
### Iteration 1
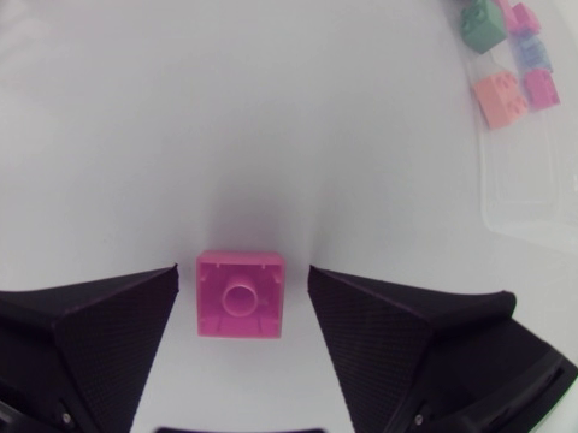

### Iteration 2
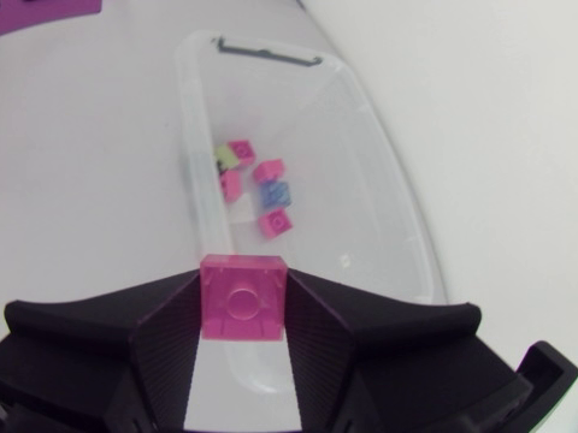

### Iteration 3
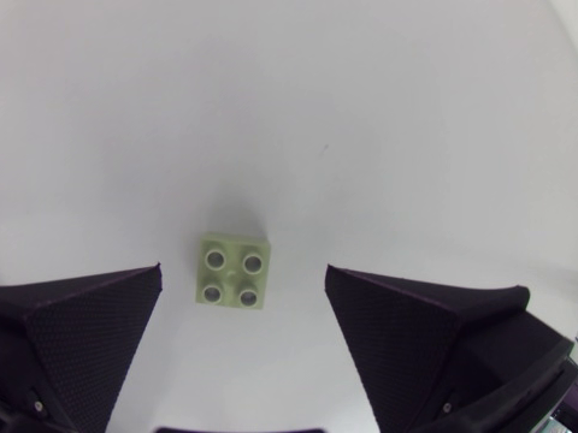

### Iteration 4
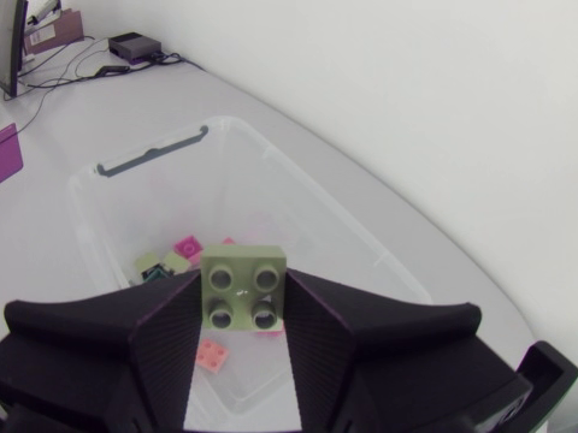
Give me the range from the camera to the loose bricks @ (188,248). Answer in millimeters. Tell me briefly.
Its depth is about 333 mm.
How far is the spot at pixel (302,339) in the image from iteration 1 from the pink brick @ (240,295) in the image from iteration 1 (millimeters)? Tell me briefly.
About 46 mm.
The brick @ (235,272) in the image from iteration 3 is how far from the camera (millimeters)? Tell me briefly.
Around 119 mm.
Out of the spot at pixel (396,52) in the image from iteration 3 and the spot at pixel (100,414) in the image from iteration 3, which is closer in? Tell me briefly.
Looks like the spot at pixel (100,414) in the image from iteration 3.
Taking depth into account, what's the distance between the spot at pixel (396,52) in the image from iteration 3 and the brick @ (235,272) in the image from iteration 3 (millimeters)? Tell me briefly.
Straight line: 162 mm.
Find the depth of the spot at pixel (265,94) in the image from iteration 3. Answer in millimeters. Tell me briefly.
The depth is 132 mm.
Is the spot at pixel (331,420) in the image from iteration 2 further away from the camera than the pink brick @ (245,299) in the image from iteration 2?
No
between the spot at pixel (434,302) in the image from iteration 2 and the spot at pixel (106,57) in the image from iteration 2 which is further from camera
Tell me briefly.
The spot at pixel (434,302) in the image from iteration 2, it's more distant.
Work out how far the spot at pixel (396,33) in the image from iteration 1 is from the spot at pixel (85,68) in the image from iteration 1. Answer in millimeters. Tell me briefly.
Somewhere around 176 mm.
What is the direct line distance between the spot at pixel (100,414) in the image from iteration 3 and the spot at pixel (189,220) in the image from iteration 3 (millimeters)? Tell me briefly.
approx 101 mm
